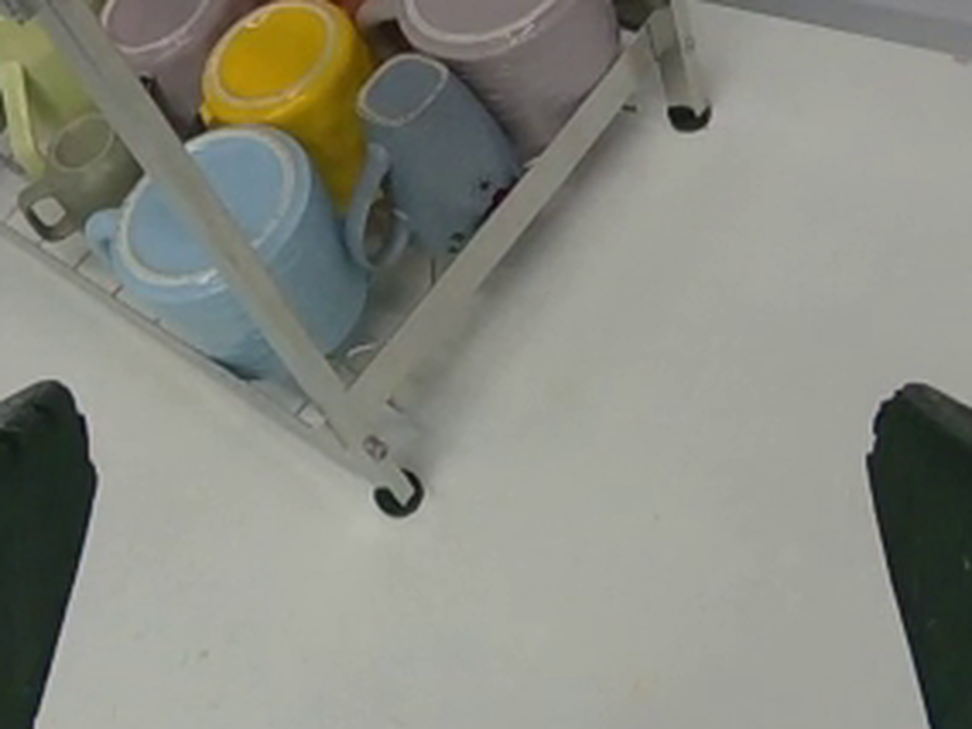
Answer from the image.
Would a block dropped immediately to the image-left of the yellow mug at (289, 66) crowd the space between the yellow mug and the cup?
no
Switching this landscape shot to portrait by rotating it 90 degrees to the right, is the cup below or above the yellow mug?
below
